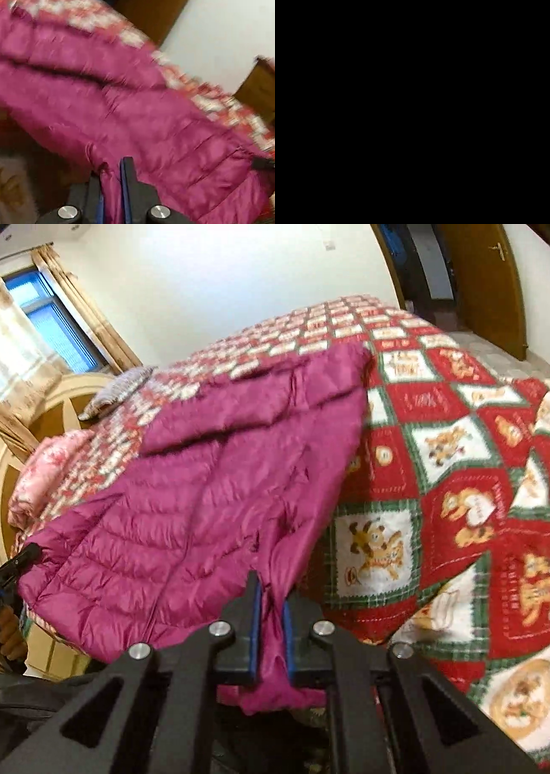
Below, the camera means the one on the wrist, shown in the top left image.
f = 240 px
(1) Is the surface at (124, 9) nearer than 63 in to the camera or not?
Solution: nope
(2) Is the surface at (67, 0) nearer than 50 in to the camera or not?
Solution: yep
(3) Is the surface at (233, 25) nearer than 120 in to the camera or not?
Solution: yep
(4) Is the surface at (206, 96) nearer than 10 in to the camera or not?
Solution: nope
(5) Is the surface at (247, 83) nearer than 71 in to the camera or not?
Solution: yep
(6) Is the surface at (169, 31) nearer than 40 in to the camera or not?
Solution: nope
